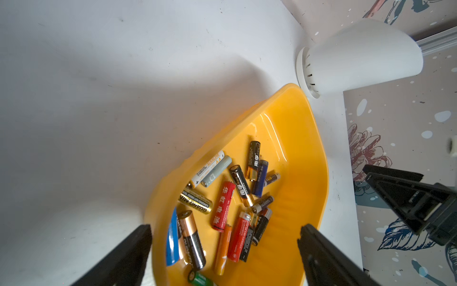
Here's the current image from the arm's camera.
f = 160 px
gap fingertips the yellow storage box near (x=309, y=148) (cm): 20.2
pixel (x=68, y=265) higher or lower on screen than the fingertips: lower
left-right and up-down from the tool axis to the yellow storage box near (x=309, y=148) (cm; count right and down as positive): [12.8, 3.4]
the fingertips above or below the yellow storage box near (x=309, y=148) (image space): below
